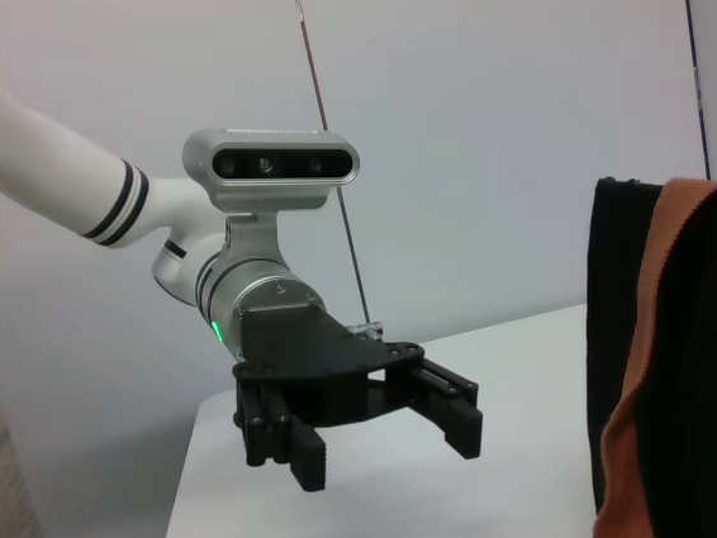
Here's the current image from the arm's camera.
**What distance is the point at (x=404, y=338) from the camera at in cm?**
85.0

**The point at (x=407, y=434) is it farther from camera than the point at (x=151, y=353)?**
no

**Estimate how far the point at (x=535, y=109) lies from the point at (x=404, y=338) in the physical scene. I need it in cm.**
28.5

**At what distance from the camera does the point at (x=430, y=252) appear in cm?**
83.4

**Estimate the distance from the camera to the point at (x=535, y=109). I need it in cm.**
81.6

**Based on this photo, what's the distance between the point at (x=151, y=353) and the point at (x=383, y=4) in cm?**
43.3

